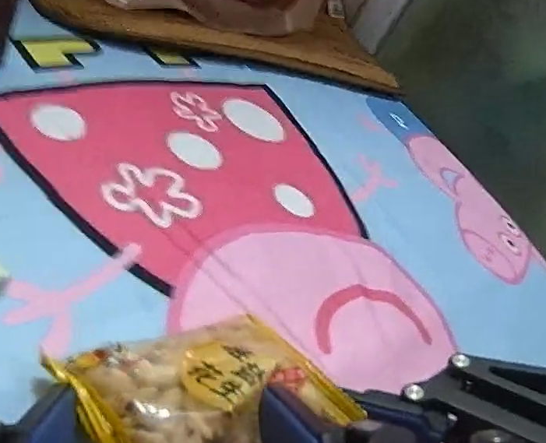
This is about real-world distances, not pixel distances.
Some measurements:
Find the distance between point (33, 222) and point (441, 302).
8.6 inches
What is the depth separation between point (33, 222) and point (371, 152), the farther of the two?
7.9 inches
Can you tell how far point (330, 192) is from the camera?
13.1 inches
Could you estimate how far point (208, 41) is from the camera?
15.2 inches
What is the depth value of point (539, 258)?
17.8 inches
depth from camera for point (441, 302)
12.3 inches
Distance of point (319, 248) from the lens?
11.3 inches
